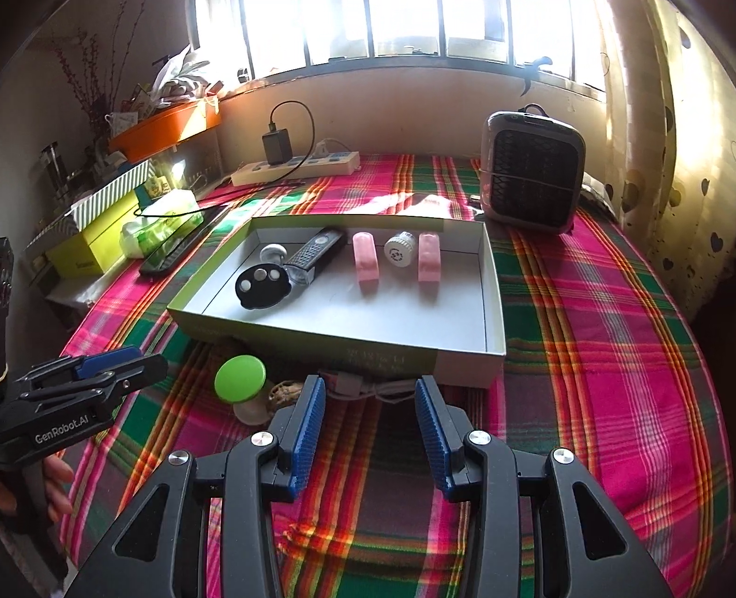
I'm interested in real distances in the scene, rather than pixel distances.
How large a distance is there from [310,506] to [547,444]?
0.449 ft

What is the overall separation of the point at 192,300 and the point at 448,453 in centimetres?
22.9

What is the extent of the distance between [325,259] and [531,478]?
0.225 metres

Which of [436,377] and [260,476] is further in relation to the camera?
[436,377]

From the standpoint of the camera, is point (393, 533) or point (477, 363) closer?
point (393, 533)

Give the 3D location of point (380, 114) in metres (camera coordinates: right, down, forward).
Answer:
(0.025, -0.376, 0.500)

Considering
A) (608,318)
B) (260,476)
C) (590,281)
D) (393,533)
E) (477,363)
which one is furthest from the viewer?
(590,281)

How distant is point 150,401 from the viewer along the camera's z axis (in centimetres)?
16.8

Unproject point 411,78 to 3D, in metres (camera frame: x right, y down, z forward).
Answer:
(0.085, -0.435, 0.443)

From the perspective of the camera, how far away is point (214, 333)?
188mm

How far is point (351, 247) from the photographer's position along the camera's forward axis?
280 mm

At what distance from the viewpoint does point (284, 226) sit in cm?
28.8

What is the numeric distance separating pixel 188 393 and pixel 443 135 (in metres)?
0.590

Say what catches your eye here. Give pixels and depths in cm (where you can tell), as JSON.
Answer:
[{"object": "grey remote", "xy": [316, 253], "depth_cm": 24.0}, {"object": "shallow white box", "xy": [494, 297]}, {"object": "orange tray", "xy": [166, 128], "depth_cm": 38.0}, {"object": "grey heater", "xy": [531, 177], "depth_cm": 24.5}, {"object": "power strip", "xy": [303, 172], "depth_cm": 46.7}, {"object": "walnut", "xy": [283, 394], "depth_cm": 14.2}]

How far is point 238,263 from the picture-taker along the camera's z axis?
275mm

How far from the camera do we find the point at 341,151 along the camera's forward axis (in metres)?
0.540

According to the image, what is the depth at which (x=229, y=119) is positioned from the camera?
0.532m

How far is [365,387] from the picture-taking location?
6.28 inches
